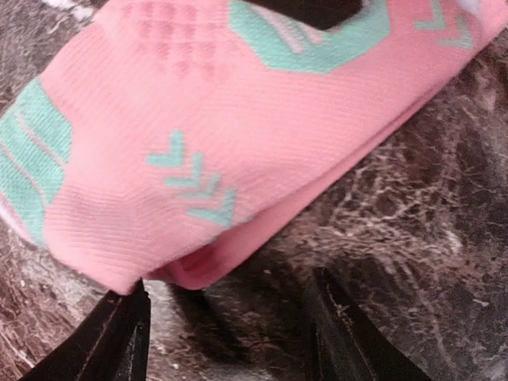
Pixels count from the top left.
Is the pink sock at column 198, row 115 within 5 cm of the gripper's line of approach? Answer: Yes.
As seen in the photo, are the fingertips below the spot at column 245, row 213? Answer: Yes.
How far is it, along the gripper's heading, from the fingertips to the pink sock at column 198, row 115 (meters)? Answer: About 0.028 m along the axis.
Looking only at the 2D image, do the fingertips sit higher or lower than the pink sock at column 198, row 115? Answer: In the 2D image, the fingertips appear lower than the pink sock at column 198, row 115.
